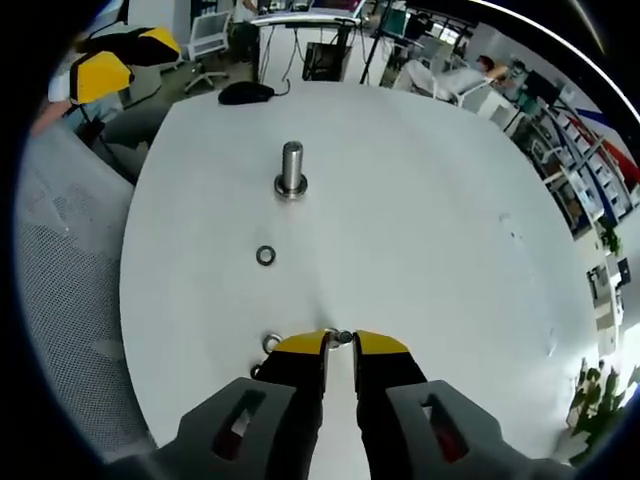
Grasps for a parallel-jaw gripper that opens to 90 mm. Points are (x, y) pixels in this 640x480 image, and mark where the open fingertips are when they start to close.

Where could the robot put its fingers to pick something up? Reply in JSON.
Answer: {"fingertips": [[274, 170], [309, 172]]}

